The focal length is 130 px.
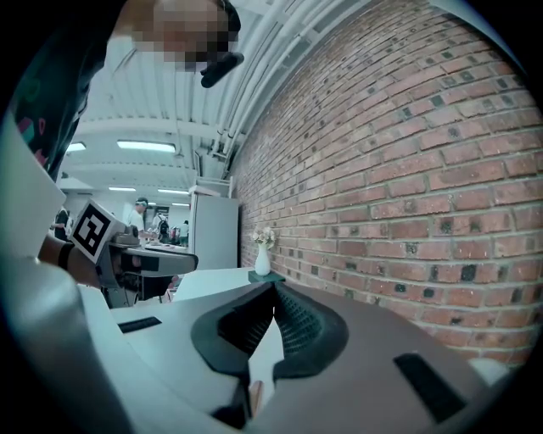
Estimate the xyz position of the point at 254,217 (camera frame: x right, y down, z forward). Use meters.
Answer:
(-0.186, -0.008, 1.271)

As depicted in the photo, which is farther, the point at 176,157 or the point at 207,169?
the point at 207,169

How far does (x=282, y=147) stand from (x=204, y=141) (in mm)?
2485

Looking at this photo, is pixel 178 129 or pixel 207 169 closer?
pixel 178 129

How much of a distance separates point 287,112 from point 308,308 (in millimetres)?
1213

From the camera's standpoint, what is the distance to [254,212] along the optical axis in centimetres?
129.3

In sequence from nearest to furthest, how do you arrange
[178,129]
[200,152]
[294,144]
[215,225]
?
1. [294,144]
2. [215,225]
3. [178,129]
4. [200,152]

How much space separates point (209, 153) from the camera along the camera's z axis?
8.221ft

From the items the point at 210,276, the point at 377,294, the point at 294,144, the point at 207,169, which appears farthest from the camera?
the point at 207,169

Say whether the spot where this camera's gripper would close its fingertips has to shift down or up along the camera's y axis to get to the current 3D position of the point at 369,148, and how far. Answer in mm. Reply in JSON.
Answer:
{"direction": "up", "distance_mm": 303}

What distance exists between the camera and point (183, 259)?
15.0 centimetres

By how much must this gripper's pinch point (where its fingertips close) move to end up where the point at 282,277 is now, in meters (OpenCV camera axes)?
(0.061, 0.322, 0.658)

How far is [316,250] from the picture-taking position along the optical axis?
22.37 inches

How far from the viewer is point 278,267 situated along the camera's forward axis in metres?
0.83

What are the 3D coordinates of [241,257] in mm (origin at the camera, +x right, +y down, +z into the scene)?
(-423, 516, 1620)

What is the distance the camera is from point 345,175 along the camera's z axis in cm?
45.5

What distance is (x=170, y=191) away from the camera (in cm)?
358.9

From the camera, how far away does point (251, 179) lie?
145.9 cm

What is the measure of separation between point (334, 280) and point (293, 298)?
0.49 metres

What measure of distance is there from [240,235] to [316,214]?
50.94 inches

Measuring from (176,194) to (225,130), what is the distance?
3.30m

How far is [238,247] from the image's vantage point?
1.73m

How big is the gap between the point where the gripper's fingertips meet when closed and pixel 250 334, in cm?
4.7

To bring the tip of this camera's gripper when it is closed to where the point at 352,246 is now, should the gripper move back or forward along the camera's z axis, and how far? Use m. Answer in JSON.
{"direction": "forward", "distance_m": 0.311}

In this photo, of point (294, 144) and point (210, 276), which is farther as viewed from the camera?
point (210, 276)

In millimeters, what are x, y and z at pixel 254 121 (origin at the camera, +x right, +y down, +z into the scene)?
(-275, -1436, 1629)

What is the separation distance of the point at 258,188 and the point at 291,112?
735mm
